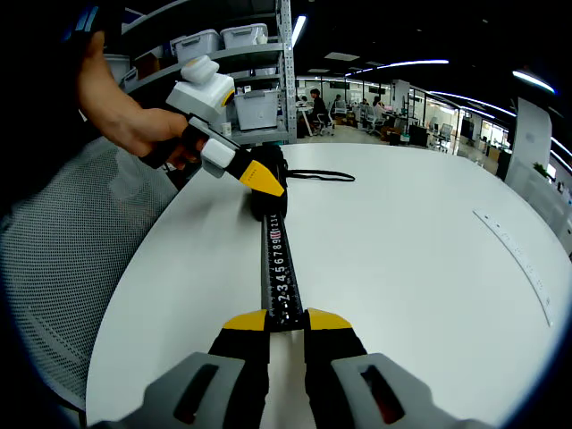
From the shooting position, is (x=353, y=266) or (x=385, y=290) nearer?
(x=385, y=290)

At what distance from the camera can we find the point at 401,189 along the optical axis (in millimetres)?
306

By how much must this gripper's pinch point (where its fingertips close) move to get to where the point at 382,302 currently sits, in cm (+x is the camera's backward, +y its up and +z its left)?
(-1.2, -0.8, -7.6)

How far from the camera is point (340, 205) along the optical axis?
0.266 metres

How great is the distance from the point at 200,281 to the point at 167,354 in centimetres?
8.2

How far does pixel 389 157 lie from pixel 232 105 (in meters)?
1.127

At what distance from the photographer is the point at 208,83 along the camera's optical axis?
0.173 metres

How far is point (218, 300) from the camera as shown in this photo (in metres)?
0.149

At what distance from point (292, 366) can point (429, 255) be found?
0.608 feet

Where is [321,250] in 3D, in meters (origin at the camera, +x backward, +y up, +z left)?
(-0.195, -0.031, -0.033)

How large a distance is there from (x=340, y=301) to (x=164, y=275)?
183 millimetres

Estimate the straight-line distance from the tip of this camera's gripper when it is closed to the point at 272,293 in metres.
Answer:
0.020

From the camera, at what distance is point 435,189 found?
0.306 m

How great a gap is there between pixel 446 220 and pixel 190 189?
47.3 cm

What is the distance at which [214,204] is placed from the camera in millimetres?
290

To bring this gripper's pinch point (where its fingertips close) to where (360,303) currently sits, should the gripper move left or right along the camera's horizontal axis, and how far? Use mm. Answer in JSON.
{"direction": "right", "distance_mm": 56}

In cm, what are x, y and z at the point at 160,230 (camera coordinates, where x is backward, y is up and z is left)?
(-23.9, -1.4, 19.7)

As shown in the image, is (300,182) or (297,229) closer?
(297,229)

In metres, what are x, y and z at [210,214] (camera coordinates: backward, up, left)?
(-0.266, 0.011, 0.119)

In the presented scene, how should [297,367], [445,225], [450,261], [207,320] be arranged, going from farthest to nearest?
[445,225] → [450,261] → [207,320] → [297,367]

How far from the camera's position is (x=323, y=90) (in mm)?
5132

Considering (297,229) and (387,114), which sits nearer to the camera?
(297,229)

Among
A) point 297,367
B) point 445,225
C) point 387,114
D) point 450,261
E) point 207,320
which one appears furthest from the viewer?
point 387,114

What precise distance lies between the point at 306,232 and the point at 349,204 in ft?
0.297

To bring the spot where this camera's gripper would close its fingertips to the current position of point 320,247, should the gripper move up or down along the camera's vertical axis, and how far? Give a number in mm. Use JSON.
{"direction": "up", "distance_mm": 34}

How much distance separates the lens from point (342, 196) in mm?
288

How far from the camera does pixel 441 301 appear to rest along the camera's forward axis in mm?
124
